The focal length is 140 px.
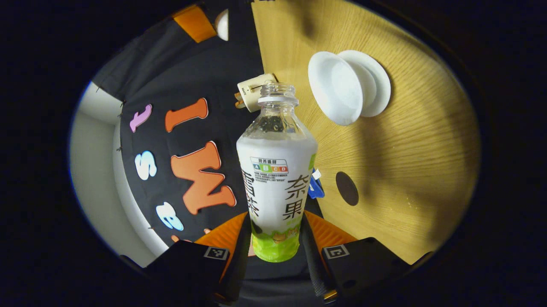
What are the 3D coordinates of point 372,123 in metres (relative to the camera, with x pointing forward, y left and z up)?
(0.137, -0.129, 0.050)

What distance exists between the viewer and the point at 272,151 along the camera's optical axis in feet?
0.243

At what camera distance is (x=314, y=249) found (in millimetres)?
70

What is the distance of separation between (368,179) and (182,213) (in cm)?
84.0

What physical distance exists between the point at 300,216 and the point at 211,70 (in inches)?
31.85

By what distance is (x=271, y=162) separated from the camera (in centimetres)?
7.6

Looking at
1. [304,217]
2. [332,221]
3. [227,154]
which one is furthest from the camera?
[227,154]

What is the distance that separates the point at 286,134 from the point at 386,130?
133 millimetres

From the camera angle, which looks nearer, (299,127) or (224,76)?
(299,127)

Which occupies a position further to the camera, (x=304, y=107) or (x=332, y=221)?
(x=332, y=221)

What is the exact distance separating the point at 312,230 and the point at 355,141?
175 mm

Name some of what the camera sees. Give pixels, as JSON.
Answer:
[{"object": "uncapped water bottle", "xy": [276, 170]}, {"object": "teacup", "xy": [337, 88]}, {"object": "white saucer", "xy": [378, 81]}]

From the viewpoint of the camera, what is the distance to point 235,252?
0.067m

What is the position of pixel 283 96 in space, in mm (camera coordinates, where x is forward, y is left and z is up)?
(86, -8, 48)

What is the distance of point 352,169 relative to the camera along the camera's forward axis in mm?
234

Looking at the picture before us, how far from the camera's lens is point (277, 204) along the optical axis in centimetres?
8.8

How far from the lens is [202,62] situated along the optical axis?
0.495 m

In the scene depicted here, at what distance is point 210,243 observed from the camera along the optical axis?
73 millimetres
